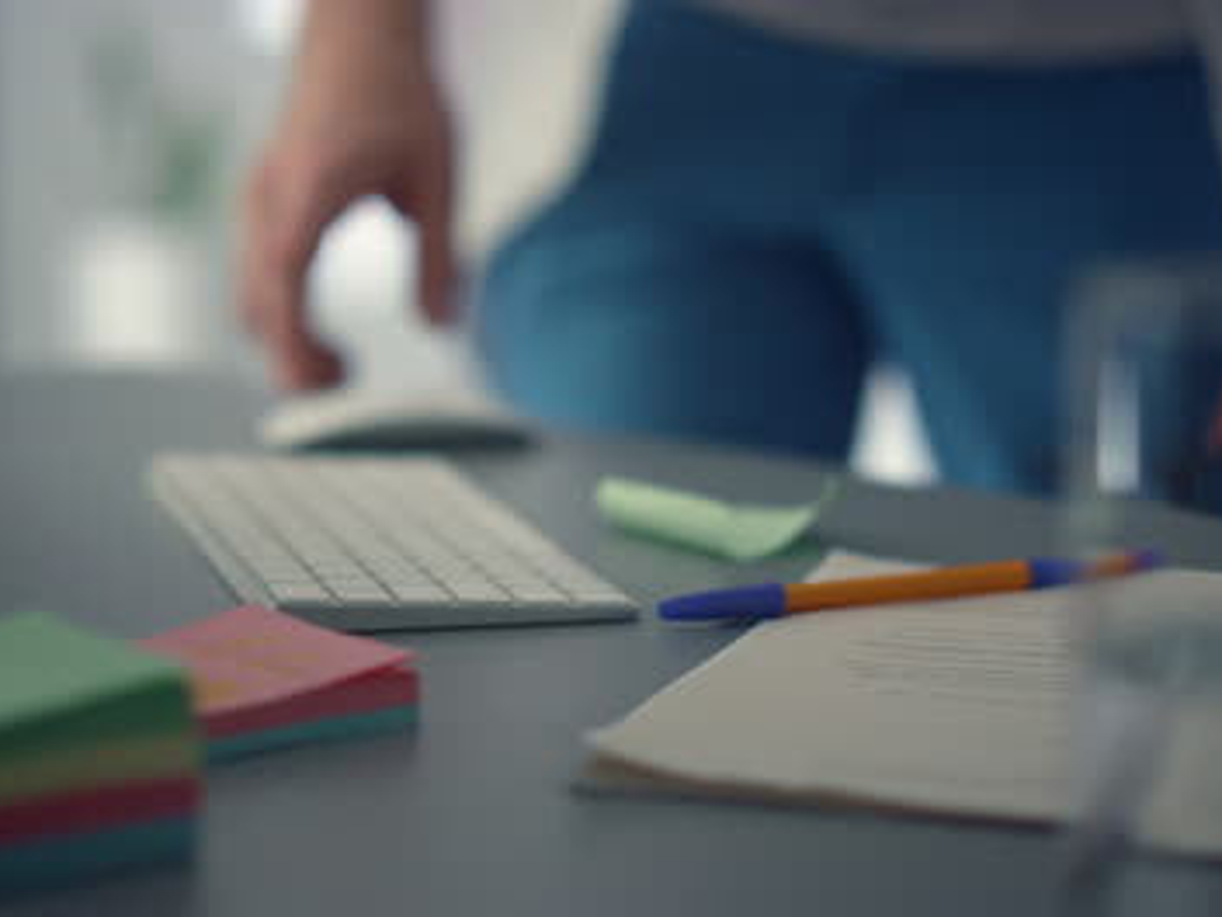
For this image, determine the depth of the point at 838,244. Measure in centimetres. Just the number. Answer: 148.5
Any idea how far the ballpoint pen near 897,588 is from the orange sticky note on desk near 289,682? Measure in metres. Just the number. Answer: 0.212
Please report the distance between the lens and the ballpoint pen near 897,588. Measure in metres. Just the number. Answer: 0.839
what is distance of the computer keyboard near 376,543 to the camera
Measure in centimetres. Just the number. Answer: 93.0
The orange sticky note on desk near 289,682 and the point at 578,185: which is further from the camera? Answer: point at 578,185
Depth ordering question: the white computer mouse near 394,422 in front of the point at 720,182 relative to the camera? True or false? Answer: True.
